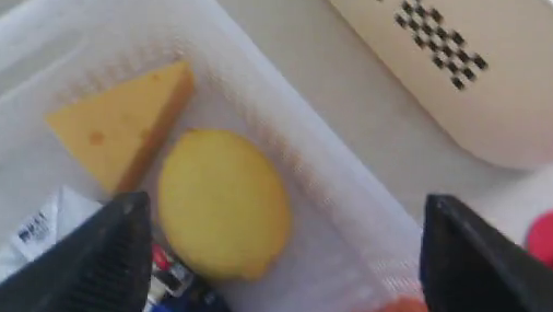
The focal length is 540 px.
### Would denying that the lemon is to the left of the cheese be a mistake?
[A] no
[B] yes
[A]

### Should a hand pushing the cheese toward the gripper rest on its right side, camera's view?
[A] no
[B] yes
[A]

